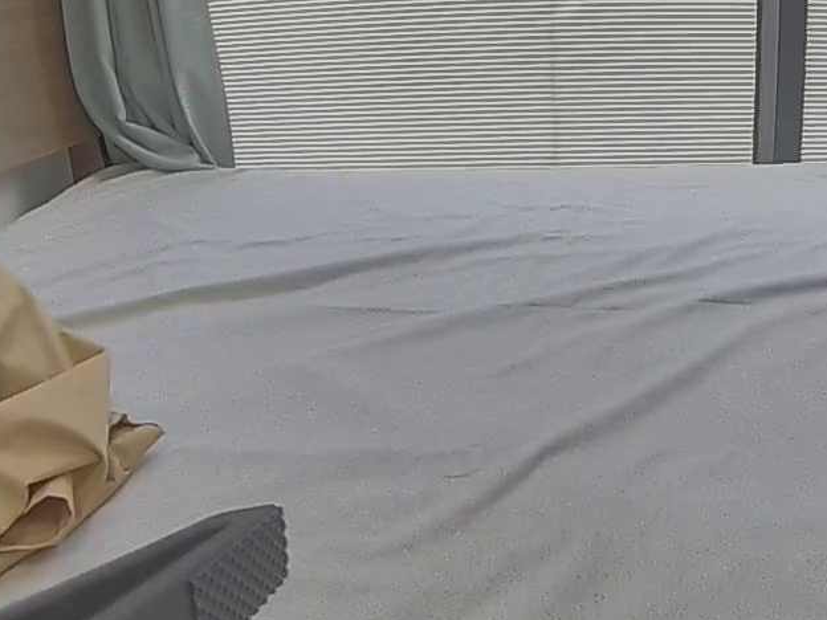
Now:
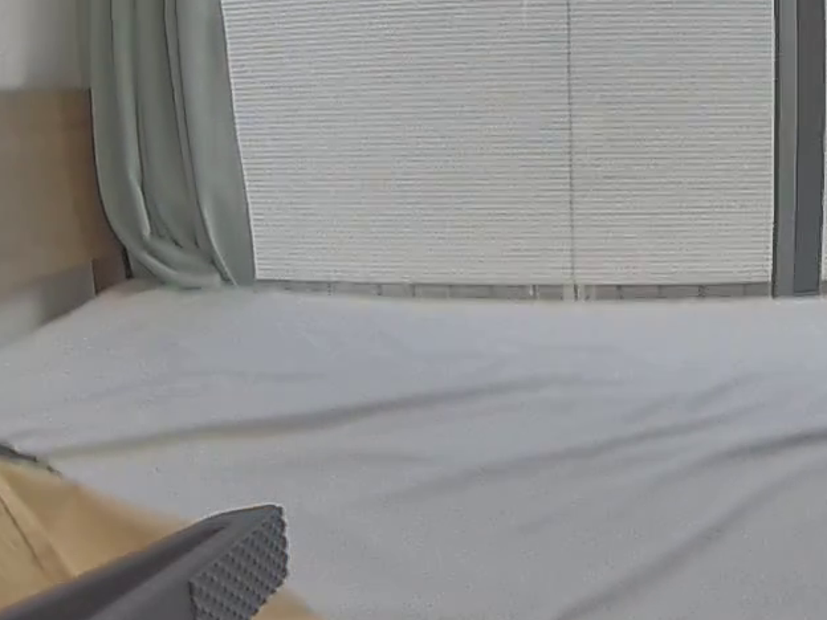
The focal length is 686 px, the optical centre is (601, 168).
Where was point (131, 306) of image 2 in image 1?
[110, 189]
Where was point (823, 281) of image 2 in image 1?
[802, 159]
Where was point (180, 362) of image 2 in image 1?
[160, 240]
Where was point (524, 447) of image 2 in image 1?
[503, 303]
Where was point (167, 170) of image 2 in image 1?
[141, 55]
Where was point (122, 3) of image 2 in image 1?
out of view
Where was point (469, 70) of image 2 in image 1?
out of view
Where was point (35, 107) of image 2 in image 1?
out of view
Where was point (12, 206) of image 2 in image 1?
out of view
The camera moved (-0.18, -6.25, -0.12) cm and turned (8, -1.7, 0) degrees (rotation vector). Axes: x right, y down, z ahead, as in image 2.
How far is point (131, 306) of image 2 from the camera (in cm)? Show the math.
In image 1: (110, 189)
Lens distortion: too large to triangulate
Depth by eye ≈ 128.3 cm
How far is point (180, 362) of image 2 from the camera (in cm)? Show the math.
In image 1: (160, 240)
Lens distortion: too large to triangulate
Depth by eye ≈ 103.6 cm
